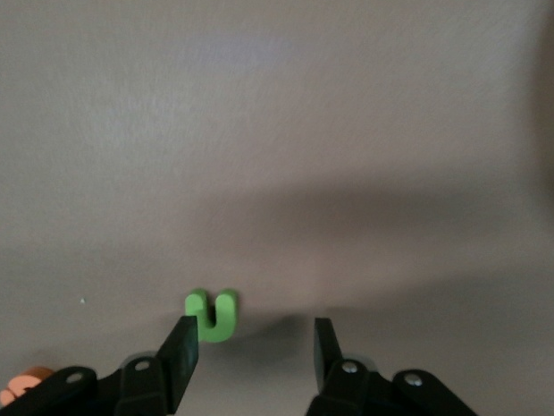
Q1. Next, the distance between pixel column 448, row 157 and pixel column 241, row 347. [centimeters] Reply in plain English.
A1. About 13.5 cm apart.

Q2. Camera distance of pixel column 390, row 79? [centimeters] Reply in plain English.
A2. 15.4 cm.

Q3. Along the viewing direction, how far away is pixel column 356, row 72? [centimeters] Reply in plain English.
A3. Maybe 15.5 cm.

